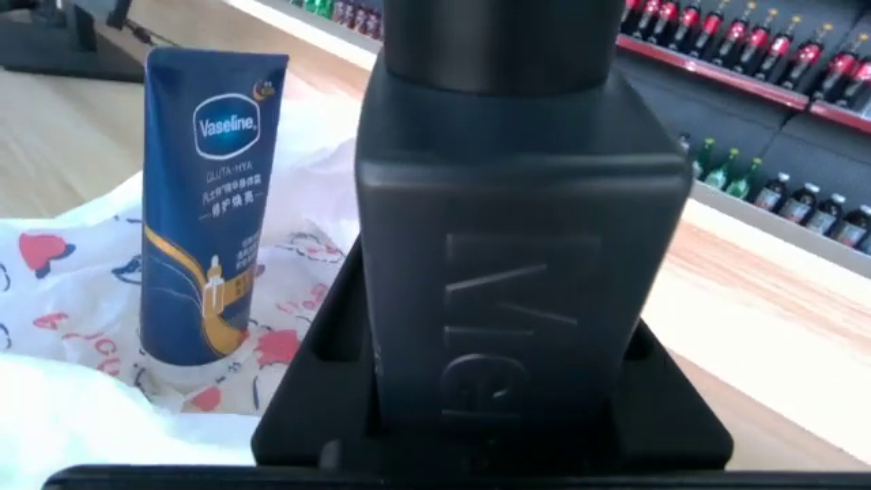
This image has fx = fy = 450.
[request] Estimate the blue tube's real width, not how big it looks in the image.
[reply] I'd estimate 6.2 cm.
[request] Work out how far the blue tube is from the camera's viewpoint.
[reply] Maybe 21.6 cm.
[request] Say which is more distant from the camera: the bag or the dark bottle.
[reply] That would be the bag.
